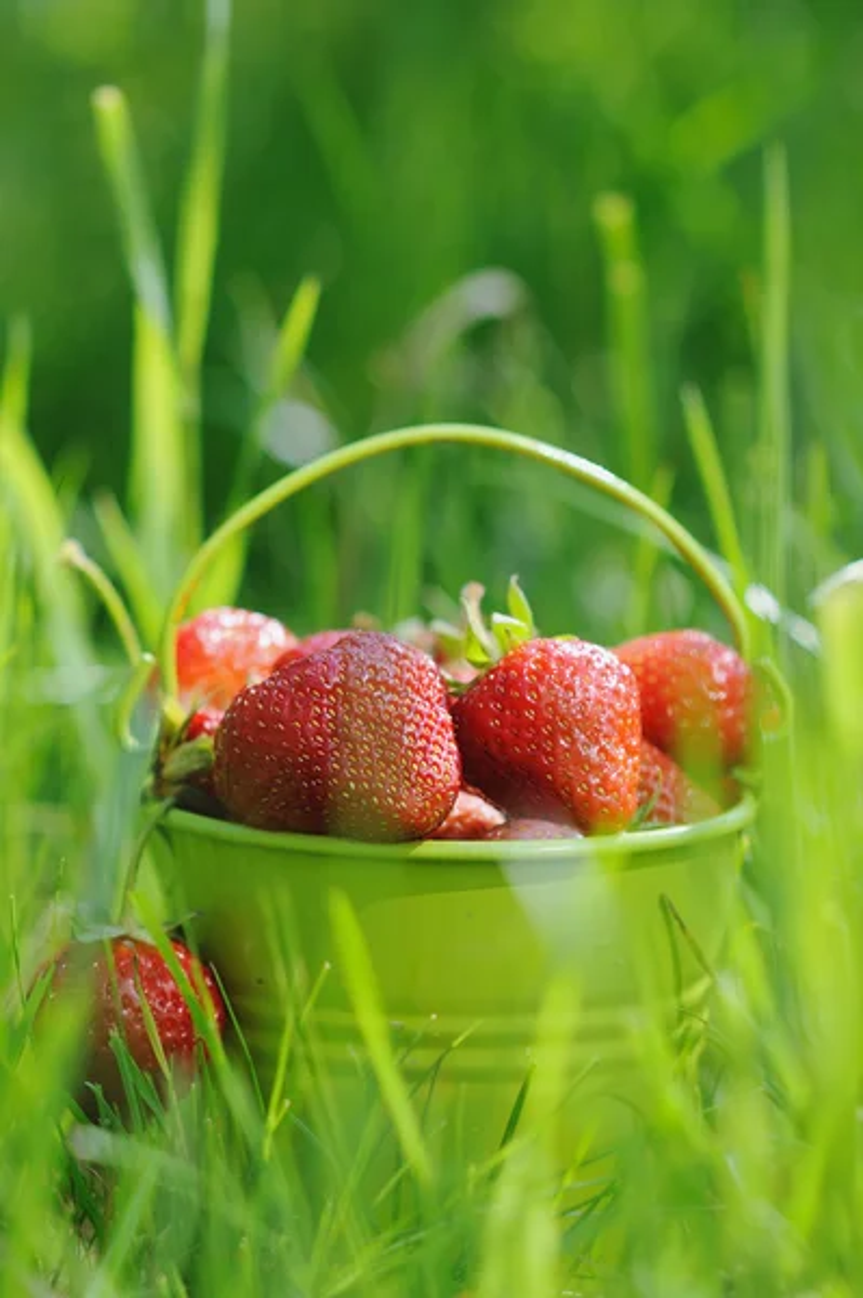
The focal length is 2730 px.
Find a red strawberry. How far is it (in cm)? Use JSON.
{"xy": [342, 745], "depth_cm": 44.9}
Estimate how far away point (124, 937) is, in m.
0.45
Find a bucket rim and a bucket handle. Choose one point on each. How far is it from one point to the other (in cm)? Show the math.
Bucket rim: pixel (466, 846), depth ≈ 43.8 cm
Bucket handle: pixel (450, 438), depth ≈ 47.2 cm
Difference across the image ≈ 6.8 cm
Depth difference = 47.2 - 43.8 = 3.4 cm
Distance = √(difference across the image² + depth difference²) = √(6.8² + 3.4²) = 7.6 cm
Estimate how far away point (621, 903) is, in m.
0.45
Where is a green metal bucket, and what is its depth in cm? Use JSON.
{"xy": [466, 911], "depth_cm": 44.3}
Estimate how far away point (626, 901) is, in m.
0.45
